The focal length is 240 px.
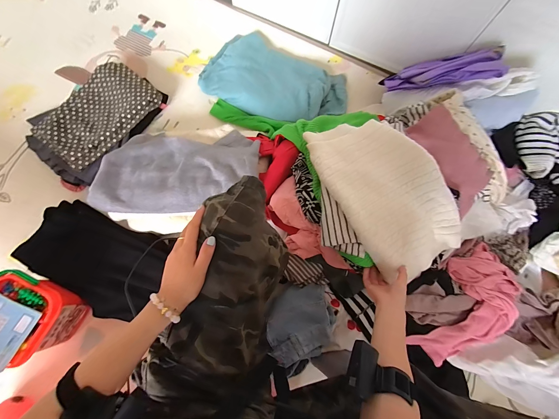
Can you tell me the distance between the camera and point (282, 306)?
677 mm

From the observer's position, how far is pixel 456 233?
1.938ft

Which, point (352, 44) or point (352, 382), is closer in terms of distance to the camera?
point (352, 382)

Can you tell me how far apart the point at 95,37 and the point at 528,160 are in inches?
64.85

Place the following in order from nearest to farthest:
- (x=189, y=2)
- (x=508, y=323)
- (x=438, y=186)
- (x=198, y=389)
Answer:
1. (x=198, y=389)
2. (x=438, y=186)
3. (x=508, y=323)
4. (x=189, y=2)

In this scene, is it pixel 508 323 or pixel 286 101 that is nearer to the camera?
pixel 508 323

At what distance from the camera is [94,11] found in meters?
1.005

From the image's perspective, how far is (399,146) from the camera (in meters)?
0.551

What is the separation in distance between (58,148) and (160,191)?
41.9cm

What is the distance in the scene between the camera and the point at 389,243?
21.25 inches

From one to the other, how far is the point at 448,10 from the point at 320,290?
2.952ft

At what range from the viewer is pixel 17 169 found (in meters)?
0.860

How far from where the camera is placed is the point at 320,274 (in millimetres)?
703

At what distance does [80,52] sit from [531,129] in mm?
1678

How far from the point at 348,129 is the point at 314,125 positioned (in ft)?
0.358

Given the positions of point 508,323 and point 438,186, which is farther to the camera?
point 508,323

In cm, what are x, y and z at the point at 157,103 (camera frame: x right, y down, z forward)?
(-43.3, -37.7, 86.2)

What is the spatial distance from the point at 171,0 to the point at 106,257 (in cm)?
105.6

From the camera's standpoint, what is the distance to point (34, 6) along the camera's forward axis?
98.3cm

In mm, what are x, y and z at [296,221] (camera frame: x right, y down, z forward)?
(46, 31, 642)

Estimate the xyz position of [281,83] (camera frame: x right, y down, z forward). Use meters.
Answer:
(0.006, -0.447, 0.858)

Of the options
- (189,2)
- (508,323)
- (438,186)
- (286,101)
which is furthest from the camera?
(189,2)

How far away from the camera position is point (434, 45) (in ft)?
2.578
